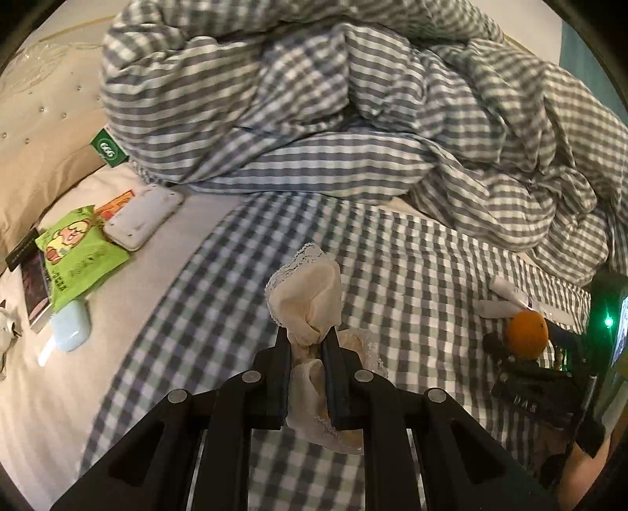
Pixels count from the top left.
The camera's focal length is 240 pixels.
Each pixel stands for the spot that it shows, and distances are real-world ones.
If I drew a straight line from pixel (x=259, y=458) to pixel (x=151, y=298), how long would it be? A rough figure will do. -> 16 centimeters
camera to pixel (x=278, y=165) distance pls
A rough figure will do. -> 26 centimeters
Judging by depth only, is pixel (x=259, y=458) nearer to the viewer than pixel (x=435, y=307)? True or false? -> true
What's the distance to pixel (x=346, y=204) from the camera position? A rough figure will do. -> 28 centimeters
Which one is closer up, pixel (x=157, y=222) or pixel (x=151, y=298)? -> pixel (x=151, y=298)
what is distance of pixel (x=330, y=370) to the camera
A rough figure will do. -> 8 centimeters
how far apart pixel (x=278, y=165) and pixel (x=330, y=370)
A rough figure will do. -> 24 centimeters
